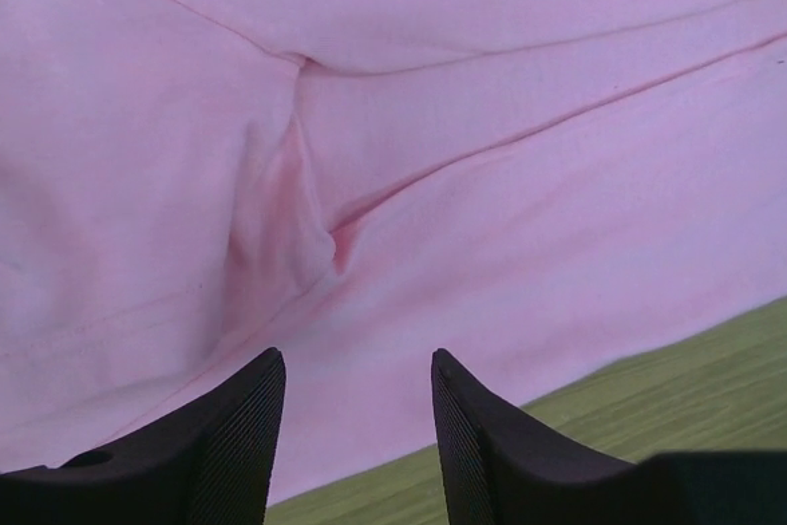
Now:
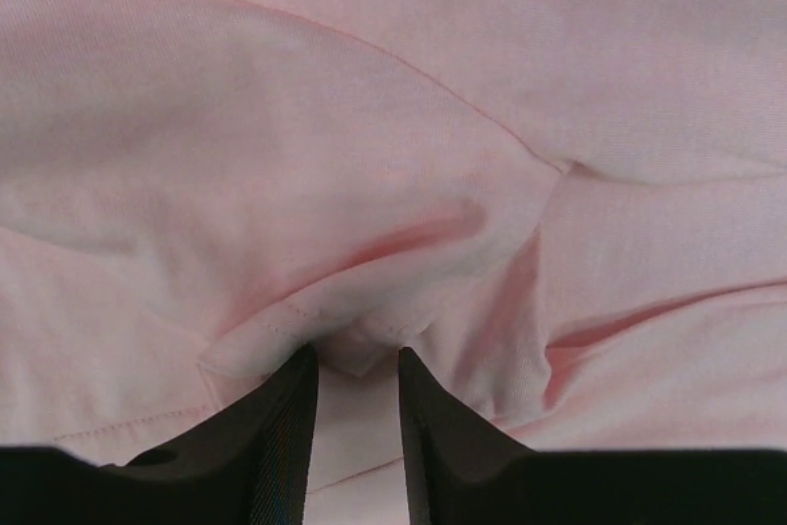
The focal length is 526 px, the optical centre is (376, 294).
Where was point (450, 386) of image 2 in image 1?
[258, 275]
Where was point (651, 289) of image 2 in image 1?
[403, 165]
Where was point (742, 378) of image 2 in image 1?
[493, 230]
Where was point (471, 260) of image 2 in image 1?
[246, 155]
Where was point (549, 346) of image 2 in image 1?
[335, 227]
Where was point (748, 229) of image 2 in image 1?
[462, 104]
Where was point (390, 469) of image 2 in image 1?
[227, 368]
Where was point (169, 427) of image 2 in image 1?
[1, 366]
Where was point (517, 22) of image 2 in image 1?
out of view
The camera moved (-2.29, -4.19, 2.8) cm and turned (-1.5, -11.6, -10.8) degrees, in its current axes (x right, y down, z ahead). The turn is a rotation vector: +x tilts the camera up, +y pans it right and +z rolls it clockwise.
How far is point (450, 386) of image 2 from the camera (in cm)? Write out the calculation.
Match in image 1: (258, 275)
Lens distortion: small
With the camera's turn undone = (258, 275) rotated by (1.5, 11.6, 10.8) degrees = (372, 250)
Disparity in y = 250 − 386 = -136 px
Pixels from centre = 250 − 294 = -44 px
Depth = (focal length × move down − pixels from centre × move ahead) ÷ disparity = (526 × (-4.19) − (-44) × 2.8) ÷ (-136) = (-2203.94 − (-123.2)) ÷ (-136) = -2080.74 ÷ (-136) = 15.3 cm
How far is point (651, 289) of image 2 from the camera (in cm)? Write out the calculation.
Match in image 1: (403, 165)
Lens distortion: small
With the camera's turn undone = (403, 165) rotated by (1.5, 11.6, 10.8) degrees = (539, 163)
Disparity in y = 163 − 289 = -126 px
Pixels from centre = 163 − 294 = -131 px
Depth = (focal length × move down − pixels from centre × move ahead) ÷ disparity = (526 × (-4.19) − (-131) × 2.8) ÷ (-126) = (-2203.94 − (-366.8)) ÷ (-126) = -1837.14 ÷ (-126) = 14.6 cm
